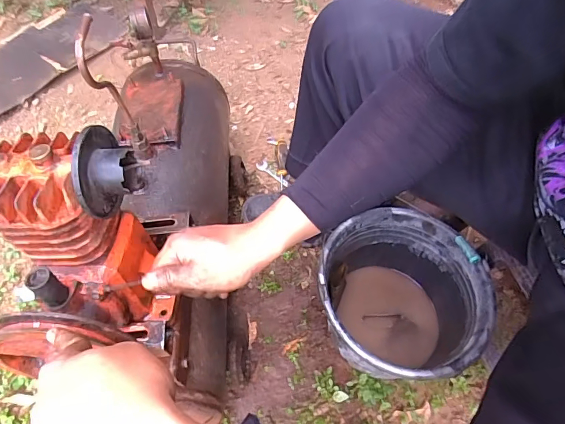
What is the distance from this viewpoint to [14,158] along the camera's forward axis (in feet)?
1.087

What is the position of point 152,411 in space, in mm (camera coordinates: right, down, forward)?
(-67, 103, 200)

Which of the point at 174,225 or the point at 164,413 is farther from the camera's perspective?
the point at 174,225

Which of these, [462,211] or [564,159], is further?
[462,211]

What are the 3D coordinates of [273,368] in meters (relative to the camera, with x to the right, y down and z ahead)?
(-0.018, 0.295, 0.744)

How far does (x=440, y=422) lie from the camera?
2.266ft

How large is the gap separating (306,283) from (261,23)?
88.6 cm

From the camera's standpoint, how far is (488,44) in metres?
0.301

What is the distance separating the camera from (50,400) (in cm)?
23.8

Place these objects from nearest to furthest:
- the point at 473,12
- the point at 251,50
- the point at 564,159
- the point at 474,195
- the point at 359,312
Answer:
the point at 473,12 < the point at 564,159 < the point at 474,195 < the point at 359,312 < the point at 251,50

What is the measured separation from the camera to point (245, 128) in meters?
1.073

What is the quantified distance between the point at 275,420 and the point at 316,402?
0.079m

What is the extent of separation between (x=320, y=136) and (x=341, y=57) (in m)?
0.197

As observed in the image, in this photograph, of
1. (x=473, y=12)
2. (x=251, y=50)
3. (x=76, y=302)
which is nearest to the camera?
(x=473, y=12)

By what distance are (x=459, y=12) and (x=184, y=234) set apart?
0.313 metres

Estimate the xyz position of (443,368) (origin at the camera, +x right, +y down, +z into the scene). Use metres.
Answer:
(0.215, 0.211, 0.548)

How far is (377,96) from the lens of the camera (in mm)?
394

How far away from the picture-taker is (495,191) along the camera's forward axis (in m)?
0.473

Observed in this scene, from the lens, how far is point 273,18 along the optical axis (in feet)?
4.242

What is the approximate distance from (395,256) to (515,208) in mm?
313

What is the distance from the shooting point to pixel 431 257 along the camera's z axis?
717 mm

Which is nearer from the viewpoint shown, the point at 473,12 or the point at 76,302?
the point at 473,12

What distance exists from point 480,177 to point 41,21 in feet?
4.599
